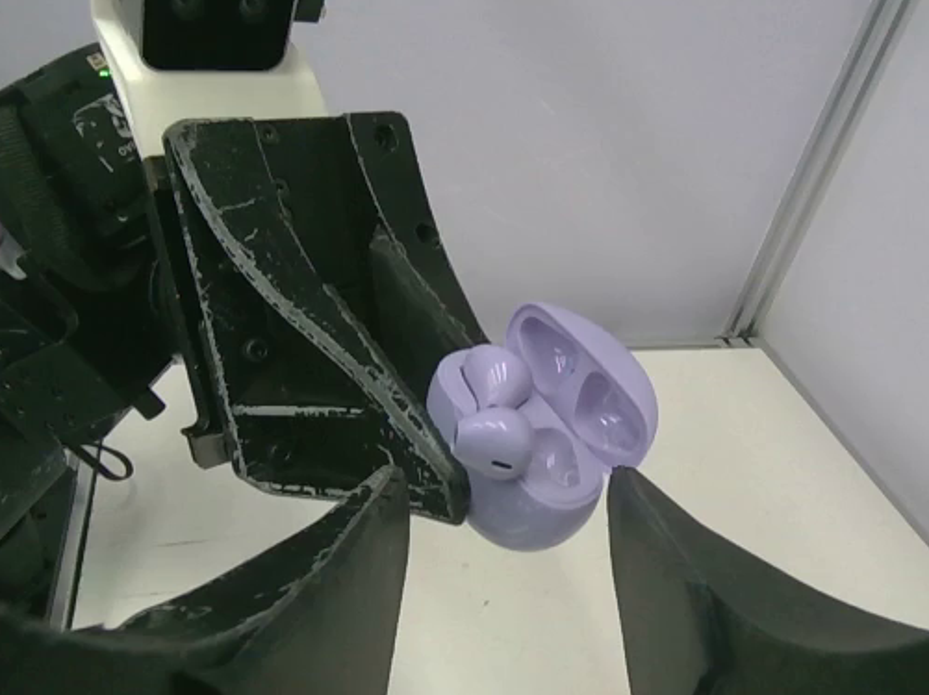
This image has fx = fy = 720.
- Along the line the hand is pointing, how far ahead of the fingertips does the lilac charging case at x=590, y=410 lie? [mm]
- 16 millimetres ahead.
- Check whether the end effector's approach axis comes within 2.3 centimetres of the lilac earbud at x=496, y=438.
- yes
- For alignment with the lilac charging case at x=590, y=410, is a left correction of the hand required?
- no
